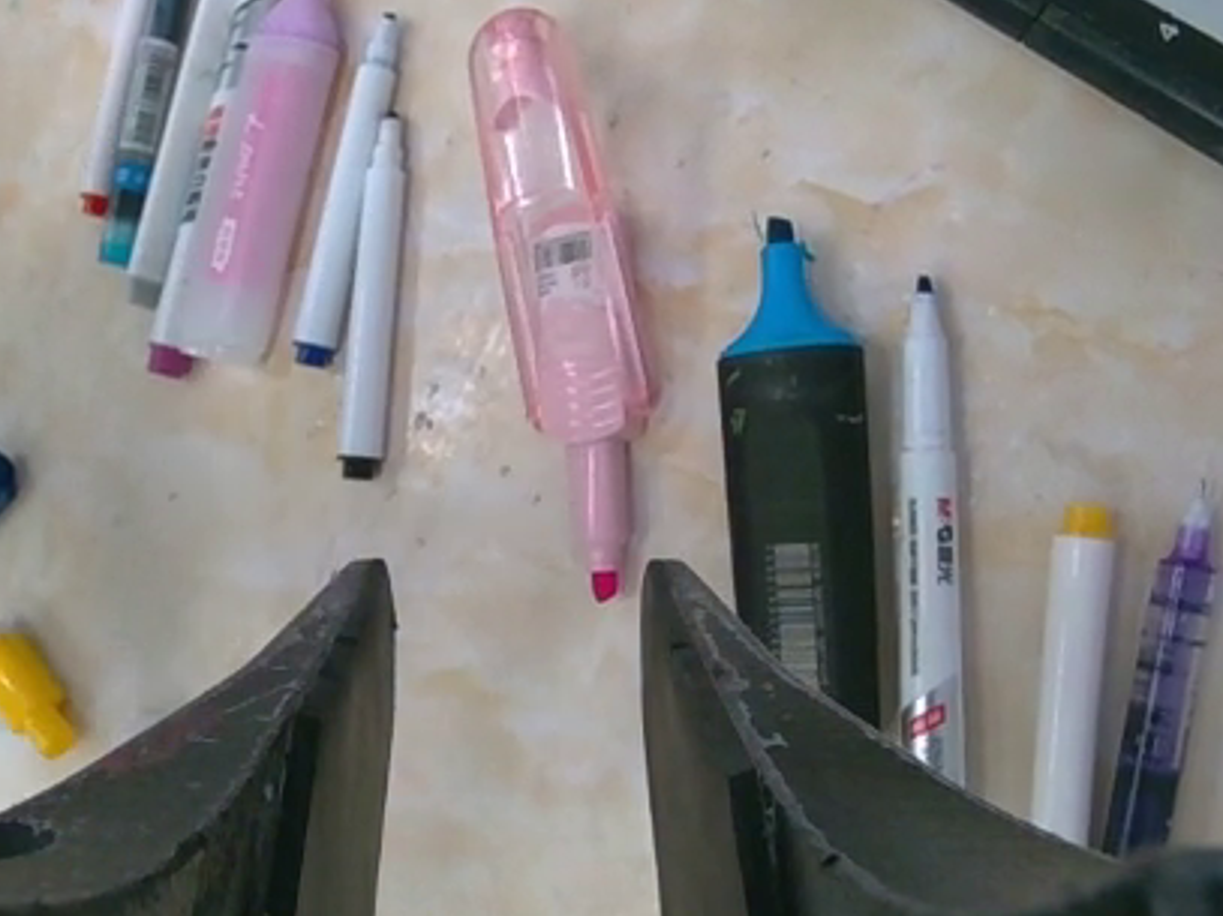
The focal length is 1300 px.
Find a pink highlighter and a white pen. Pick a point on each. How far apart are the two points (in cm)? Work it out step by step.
Pink highlighter: at (557, 232), depth ~ 25.9 cm
White pen: at (389, 181), depth ~ 29.7 cm
Gap in the image plane ~ 4.2 cm
Depth gap = 29.7 - 25.9 = 3.8 cm
Total distance = sqrt(gap in the image plane**2 + depth gap**2) = sqrt(4.2**2 + 3.8**2) = 5.7 cm
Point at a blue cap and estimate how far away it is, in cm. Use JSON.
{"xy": [788, 328], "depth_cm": 24.1}
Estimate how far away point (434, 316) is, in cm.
29.4
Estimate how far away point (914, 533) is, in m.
0.229
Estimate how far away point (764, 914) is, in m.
0.072
